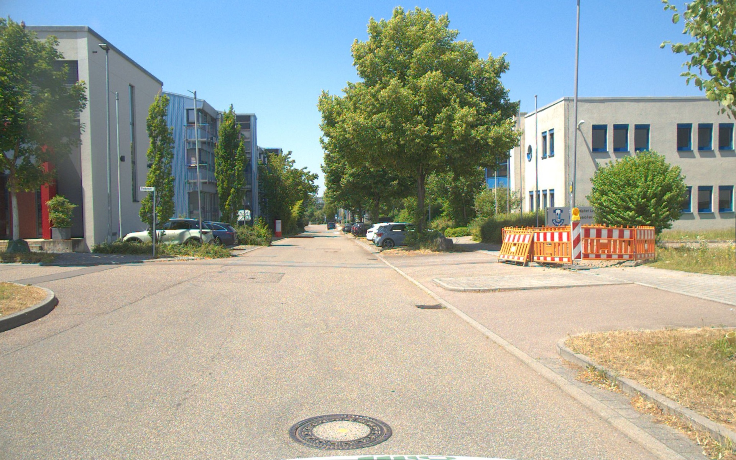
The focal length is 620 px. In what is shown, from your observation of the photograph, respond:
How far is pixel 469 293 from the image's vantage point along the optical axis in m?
13.5

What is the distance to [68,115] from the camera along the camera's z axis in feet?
77.4

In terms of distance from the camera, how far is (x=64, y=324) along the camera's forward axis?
9.35 m

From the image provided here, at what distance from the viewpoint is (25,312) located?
932 cm

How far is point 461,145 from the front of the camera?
28253 millimetres

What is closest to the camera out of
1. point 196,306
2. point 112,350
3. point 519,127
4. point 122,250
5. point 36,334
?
point 112,350

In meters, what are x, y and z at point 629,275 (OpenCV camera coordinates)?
(6.30, 1.15, 15.30)

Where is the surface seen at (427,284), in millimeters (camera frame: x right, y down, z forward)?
(1344, 1409, 15637)

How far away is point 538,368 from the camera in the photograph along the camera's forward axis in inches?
257

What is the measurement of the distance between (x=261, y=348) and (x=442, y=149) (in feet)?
71.4

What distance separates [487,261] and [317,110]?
44.1 ft

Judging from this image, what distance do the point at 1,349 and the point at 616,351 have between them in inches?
283

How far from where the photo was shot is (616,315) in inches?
388

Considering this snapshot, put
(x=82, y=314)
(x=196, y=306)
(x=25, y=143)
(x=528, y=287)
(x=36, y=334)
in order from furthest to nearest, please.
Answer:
1. (x=25, y=143)
2. (x=528, y=287)
3. (x=196, y=306)
4. (x=82, y=314)
5. (x=36, y=334)

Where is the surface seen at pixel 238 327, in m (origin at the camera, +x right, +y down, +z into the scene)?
(-2.05, 1.46, 9.33)

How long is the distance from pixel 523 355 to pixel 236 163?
36567 mm

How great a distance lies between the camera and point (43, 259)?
23274mm

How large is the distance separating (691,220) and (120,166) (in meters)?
30.8

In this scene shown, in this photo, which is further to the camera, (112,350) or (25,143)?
(25,143)

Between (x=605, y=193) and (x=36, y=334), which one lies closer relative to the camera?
(x=36, y=334)

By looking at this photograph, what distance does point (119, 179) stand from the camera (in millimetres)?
27536

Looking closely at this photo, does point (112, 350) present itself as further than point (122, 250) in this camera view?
No

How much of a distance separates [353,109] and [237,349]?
2426 centimetres
